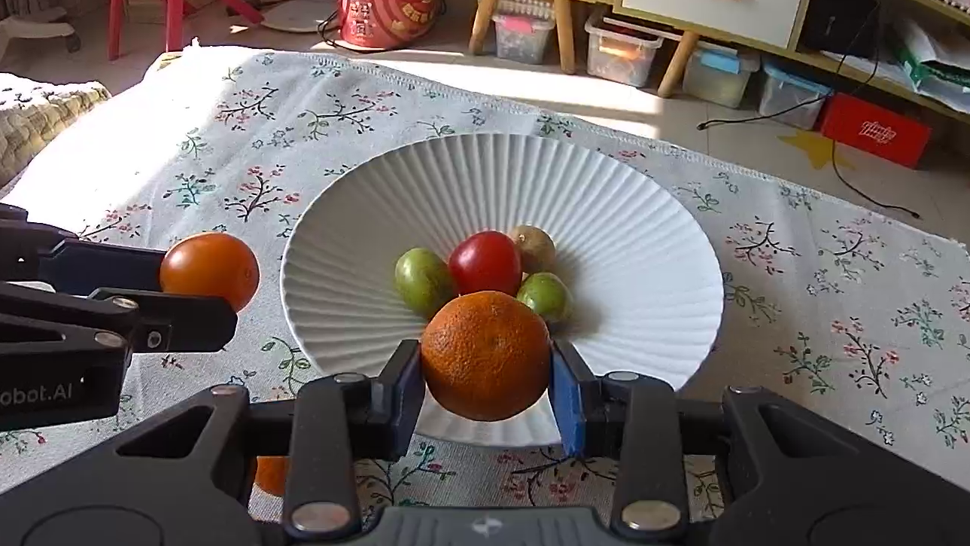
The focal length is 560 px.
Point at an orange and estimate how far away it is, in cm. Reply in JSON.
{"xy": [487, 351], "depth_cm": 12.5}
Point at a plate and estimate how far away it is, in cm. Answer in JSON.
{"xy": [637, 263], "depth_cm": 28.8}
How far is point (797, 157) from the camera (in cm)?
105.4
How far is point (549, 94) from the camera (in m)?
1.162
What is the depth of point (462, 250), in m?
0.277
